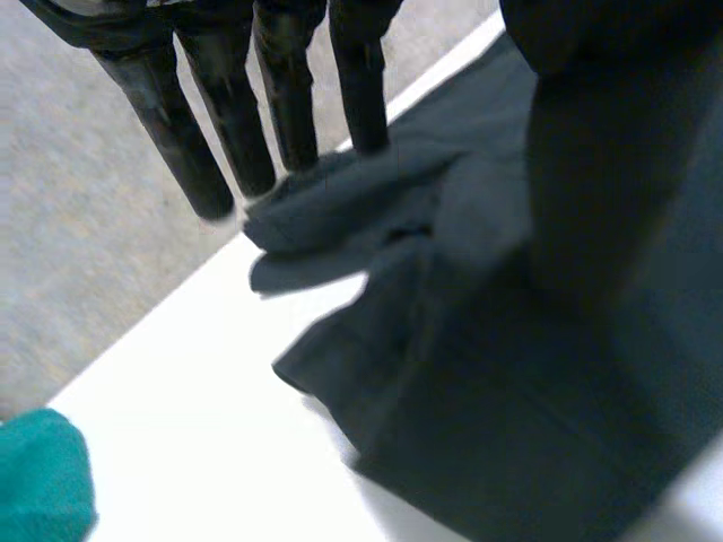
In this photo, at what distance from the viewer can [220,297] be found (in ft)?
1.642

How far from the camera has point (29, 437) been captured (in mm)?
400

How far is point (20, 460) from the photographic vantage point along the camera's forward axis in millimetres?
371

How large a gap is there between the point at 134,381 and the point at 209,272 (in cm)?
19.4

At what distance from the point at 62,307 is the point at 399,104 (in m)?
0.567

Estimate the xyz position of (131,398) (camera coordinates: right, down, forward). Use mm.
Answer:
(-223, 119, 426)

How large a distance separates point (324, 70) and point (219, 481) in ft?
1.985

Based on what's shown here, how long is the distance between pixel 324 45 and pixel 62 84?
0.355 meters

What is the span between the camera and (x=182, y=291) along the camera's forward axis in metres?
0.620

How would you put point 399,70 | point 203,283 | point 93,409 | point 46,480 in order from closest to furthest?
point 46,480 < point 93,409 < point 203,283 < point 399,70

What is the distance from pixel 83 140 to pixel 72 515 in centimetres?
47.4

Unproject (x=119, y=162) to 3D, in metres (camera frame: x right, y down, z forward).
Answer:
(-0.327, -0.152, 0.592)

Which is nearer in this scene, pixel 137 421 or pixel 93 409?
pixel 137 421

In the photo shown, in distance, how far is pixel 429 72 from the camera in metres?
0.727

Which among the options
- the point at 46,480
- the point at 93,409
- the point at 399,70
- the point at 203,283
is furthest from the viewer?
the point at 399,70

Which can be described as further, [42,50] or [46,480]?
[42,50]

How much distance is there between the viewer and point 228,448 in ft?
0.900

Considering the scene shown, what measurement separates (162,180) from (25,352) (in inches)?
11.78

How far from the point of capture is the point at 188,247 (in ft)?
2.145

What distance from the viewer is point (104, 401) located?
0.466 meters

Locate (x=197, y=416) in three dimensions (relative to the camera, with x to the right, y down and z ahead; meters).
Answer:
(-0.121, 0.104, 0.324)

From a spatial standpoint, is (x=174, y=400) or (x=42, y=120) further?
(x=42, y=120)

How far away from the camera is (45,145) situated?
0.554m
